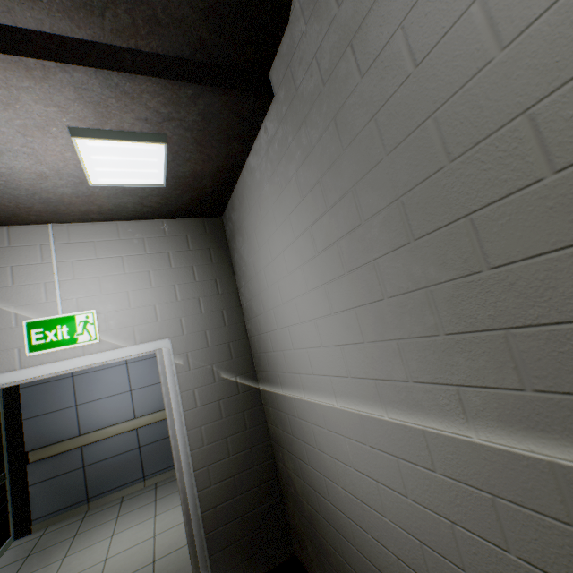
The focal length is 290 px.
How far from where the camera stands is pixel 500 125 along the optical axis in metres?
0.73

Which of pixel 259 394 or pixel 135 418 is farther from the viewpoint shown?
pixel 135 418

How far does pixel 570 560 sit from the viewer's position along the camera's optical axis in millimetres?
730

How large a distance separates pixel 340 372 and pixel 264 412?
5.21ft

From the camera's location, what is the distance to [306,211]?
1.60m

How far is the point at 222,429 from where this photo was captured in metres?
2.64

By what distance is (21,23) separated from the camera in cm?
122

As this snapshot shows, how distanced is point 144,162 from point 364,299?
172cm

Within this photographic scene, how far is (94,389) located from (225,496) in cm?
370

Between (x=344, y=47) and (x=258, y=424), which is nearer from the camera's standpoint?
(x=344, y=47)

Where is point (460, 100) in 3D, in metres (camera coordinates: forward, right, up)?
(0.80, 0.49, 0.52)

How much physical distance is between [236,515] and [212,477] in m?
0.40

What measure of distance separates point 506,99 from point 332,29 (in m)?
0.87

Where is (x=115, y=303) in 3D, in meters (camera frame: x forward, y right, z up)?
(2.54, -1.51, -0.15)

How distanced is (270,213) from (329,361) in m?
1.08

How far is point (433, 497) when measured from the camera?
109 centimetres

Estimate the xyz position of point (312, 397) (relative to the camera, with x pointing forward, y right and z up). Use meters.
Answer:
(1.86, 0.17, -0.72)

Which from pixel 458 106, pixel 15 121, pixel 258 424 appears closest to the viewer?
pixel 458 106

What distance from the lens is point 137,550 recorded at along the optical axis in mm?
3246

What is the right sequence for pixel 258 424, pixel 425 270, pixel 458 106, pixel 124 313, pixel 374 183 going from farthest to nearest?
1. pixel 258 424
2. pixel 124 313
3. pixel 374 183
4. pixel 425 270
5. pixel 458 106

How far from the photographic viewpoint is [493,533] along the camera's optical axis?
35.5 inches

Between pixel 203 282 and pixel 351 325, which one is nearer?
pixel 351 325

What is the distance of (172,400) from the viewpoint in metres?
2.23
